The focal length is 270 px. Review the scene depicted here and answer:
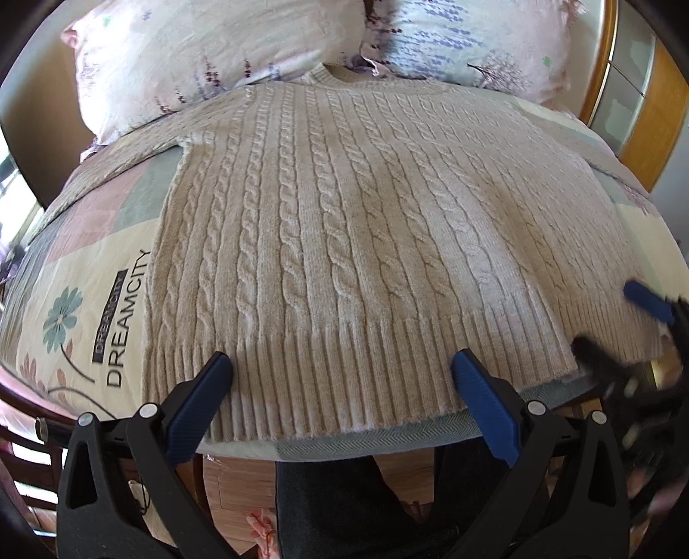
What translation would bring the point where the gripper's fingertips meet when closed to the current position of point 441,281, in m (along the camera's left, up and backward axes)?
(-0.049, 0.036, -0.001)

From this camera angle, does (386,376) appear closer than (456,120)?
Yes

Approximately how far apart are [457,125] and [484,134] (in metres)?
0.033

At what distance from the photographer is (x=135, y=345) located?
0.402 feet

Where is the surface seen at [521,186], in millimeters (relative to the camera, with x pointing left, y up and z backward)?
(-150, 84, -181)

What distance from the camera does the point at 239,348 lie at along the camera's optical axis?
0.114m

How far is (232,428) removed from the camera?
9.8 cm

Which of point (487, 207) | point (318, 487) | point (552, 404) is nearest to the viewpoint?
point (552, 404)

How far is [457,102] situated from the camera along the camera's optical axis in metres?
0.280

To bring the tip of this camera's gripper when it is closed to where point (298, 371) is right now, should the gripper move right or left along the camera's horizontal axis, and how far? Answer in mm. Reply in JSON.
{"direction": "left", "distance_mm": 21}

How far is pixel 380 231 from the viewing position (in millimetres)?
148

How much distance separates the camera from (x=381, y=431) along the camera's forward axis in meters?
0.108

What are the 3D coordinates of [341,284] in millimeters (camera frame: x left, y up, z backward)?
(3, 0, -129)

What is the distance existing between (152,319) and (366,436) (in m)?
0.130

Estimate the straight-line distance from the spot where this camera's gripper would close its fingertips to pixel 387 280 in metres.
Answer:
0.042

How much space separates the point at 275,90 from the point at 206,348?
361mm

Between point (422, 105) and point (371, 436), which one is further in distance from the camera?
point (422, 105)

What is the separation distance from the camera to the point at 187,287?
0.428ft

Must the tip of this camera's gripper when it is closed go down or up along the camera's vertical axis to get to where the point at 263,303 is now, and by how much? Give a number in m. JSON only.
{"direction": "up", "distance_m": 0.025}

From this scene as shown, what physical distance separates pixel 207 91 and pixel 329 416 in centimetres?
46.5

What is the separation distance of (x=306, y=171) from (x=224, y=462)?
0.923 m

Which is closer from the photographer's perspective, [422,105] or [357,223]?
[357,223]

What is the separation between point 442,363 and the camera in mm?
110

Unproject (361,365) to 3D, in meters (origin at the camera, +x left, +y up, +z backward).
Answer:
(-0.006, -0.036, -0.110)

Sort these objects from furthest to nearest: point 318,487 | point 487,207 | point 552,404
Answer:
point 318,487 > point 487,207 > point 552,404

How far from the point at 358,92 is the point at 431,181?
0.216 metres

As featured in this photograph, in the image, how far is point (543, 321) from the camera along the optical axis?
11.1cm
